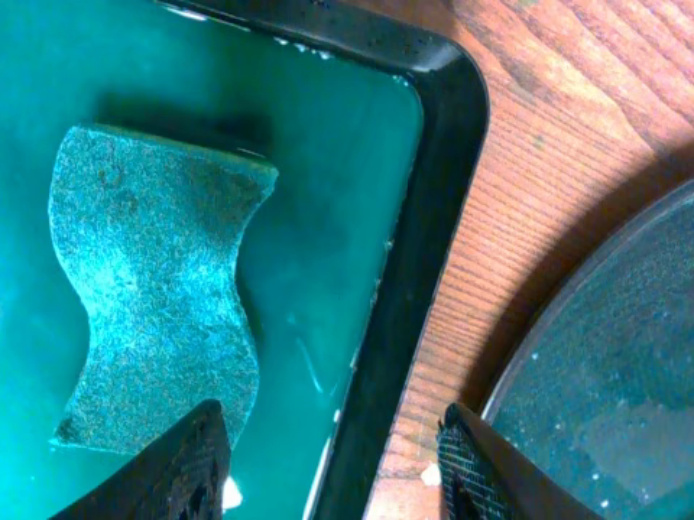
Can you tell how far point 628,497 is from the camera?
10.9 in

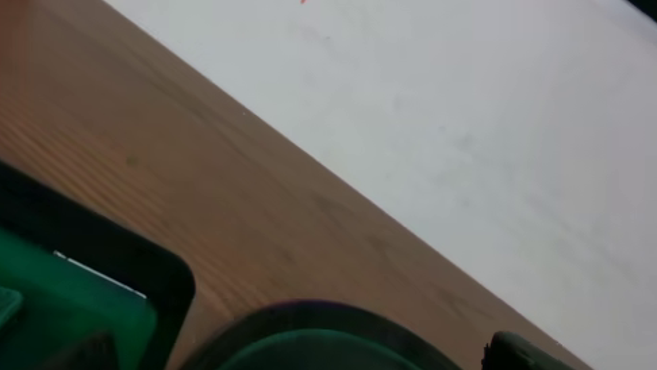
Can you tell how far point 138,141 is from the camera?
16.3 in

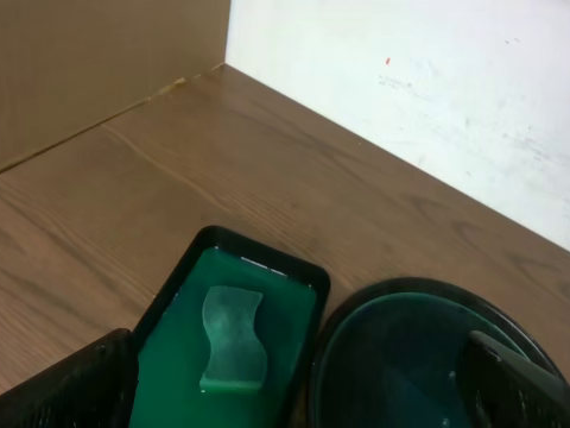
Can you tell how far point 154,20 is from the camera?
26.1 in

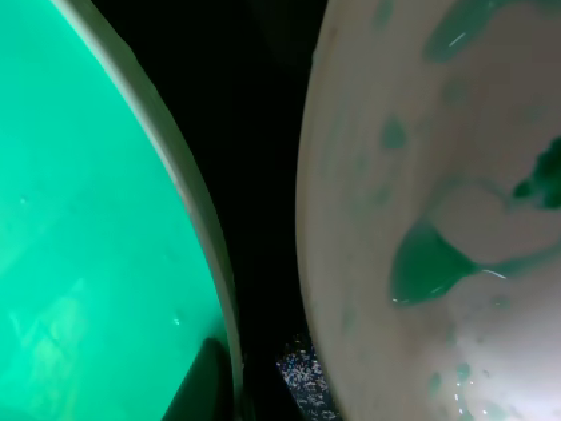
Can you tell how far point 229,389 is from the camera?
2.9 in

